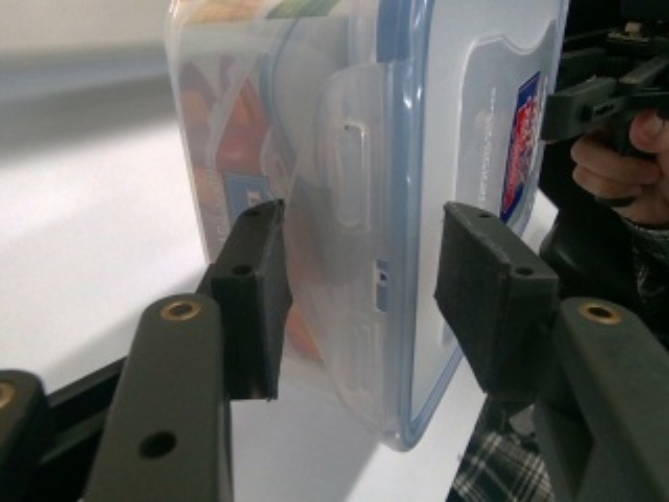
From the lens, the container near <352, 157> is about 11.4 centimeters away.
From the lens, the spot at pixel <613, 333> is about 7.0 centimeters away.
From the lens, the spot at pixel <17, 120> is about 20.1 centimeters away.
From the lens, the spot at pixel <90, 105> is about 22.9 centimeters away.
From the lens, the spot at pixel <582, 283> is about 42.1 centimeters away.
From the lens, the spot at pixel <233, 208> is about 16.1 centimeters away.
